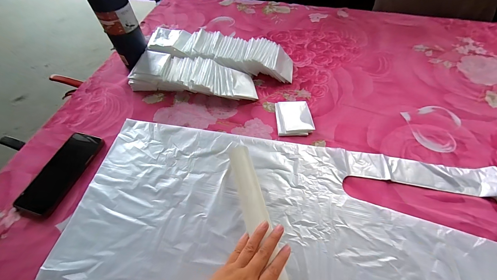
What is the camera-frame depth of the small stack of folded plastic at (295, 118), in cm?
47.4
